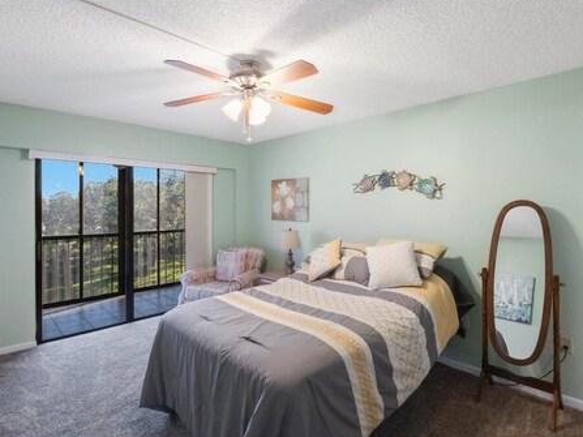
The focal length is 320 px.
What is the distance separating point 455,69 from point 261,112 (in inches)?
56.0

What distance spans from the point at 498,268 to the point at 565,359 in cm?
75

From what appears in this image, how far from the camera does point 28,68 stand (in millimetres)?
2291

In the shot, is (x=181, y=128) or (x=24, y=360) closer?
(x=24, y=360)

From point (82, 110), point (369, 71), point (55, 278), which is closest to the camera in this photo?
point (369, 71)

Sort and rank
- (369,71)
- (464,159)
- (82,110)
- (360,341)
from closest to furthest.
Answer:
(360,341), (369,71), (464,159), (82,110)

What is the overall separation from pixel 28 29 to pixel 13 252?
7.73 ft

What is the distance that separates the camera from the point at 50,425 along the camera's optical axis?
2183mm

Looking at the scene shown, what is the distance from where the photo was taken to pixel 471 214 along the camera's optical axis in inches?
108

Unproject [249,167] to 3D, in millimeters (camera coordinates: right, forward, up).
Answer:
(-637, 5019, 802)

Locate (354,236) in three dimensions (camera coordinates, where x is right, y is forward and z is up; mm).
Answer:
(710, 3612, -196)

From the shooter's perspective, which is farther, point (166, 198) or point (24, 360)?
point (166, 198)

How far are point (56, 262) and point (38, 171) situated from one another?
1.84 metres

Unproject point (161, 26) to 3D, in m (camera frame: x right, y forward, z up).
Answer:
(-0.70, 1.73, 1.04)

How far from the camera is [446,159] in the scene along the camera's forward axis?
2869 mm

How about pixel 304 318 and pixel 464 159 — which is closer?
pixel 304 318

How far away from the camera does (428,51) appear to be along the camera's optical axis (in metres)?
1.97

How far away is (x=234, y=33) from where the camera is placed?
69.6 inches

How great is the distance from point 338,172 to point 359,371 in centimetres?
248

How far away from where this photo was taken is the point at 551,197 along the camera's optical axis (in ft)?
7.65

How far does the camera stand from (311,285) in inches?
112

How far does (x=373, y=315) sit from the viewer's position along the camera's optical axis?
208 centimetres

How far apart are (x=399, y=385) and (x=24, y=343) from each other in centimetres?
356
